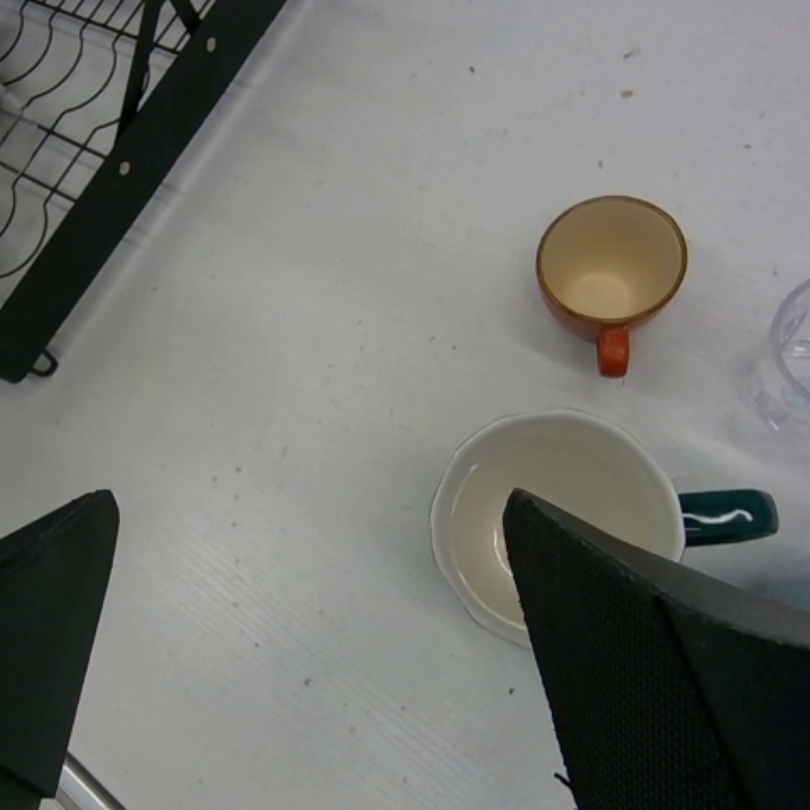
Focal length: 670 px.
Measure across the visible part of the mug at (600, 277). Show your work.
Actual span ~ 6.7 cm
Edge pixels: (569, 328), (648, 202)
Apparent span = sqrt((648 - 569)**2 + (328 - 202)**2) = 149 px
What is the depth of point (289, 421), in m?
0.385
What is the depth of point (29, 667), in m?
0.104
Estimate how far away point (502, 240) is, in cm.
37.5
